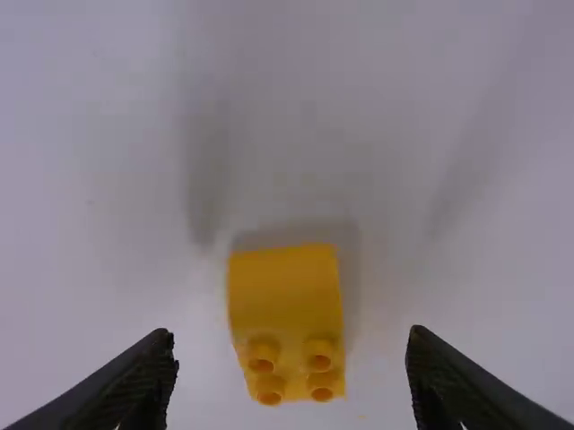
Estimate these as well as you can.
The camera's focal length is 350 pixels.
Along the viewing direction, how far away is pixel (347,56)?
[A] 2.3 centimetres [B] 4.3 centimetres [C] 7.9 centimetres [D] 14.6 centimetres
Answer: C
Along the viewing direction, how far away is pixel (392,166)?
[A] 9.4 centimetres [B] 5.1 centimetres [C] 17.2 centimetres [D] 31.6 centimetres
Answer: A
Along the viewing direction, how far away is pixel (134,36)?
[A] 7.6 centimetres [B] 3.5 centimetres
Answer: A
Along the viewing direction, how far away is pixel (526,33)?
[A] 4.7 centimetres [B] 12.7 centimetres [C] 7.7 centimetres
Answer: C
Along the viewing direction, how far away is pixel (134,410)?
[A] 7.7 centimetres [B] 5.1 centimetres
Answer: A
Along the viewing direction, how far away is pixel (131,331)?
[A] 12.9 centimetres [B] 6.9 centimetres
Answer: A
